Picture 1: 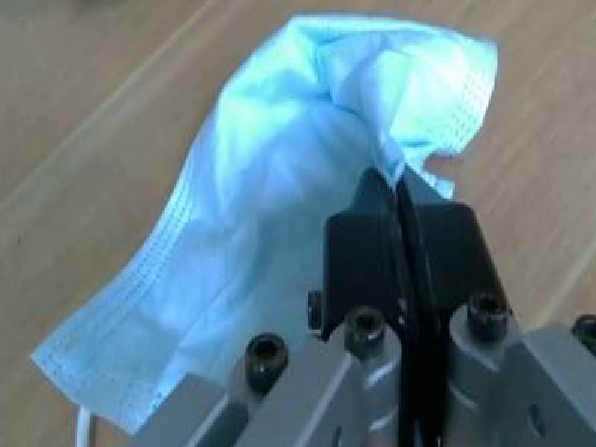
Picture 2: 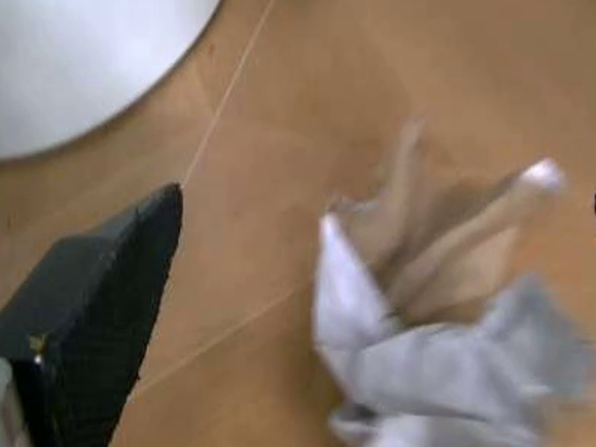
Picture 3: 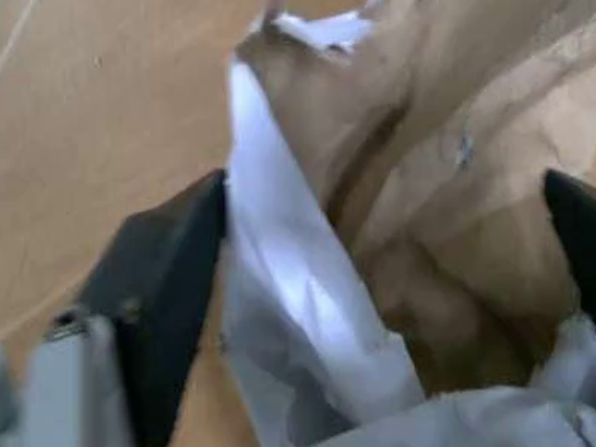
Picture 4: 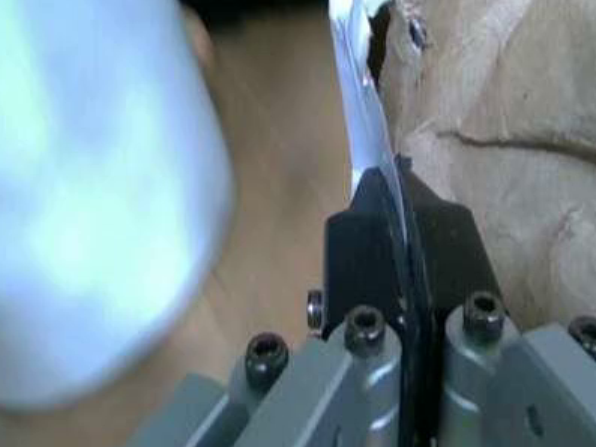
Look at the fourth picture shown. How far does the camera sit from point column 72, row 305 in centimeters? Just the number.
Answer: 45.8
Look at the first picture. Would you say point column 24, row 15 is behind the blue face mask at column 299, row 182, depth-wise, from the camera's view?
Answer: yes
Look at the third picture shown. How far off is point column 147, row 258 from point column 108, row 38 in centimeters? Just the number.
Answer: 17.6
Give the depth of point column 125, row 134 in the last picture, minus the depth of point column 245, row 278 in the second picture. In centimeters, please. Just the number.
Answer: 6.0
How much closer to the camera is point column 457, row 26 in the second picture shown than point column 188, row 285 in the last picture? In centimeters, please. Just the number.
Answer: 10.2
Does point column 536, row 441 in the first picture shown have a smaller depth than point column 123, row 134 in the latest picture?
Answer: yes
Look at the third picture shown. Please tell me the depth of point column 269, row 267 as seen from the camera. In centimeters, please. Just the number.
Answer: 12.4
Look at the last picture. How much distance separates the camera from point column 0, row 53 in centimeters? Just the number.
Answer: 33.9
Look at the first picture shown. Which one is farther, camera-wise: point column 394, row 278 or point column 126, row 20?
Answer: point column 126, row 20
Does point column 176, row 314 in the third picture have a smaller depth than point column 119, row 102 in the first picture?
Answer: yes
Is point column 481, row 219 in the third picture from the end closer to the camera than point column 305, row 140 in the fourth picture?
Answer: yes
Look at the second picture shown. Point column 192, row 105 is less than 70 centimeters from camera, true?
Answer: yes
